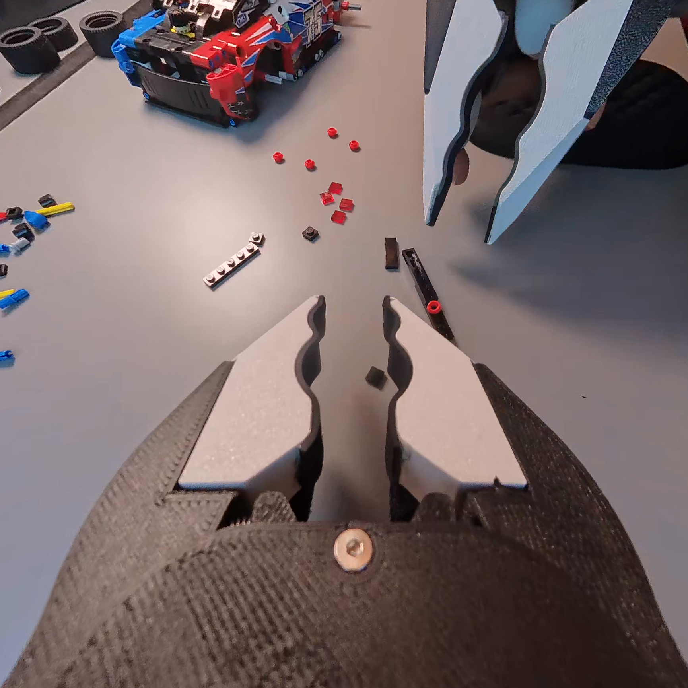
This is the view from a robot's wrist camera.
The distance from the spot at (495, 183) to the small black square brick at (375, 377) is 179 millimeters.
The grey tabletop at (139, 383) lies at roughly 181 millimeters from the camera.
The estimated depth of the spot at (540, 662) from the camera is 41 millimeters.
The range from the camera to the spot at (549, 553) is 54 millimeters.
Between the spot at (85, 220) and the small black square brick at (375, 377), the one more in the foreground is the small black square brick at (375, 377).
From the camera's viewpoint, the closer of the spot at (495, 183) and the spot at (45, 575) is the spot at (45, 575).
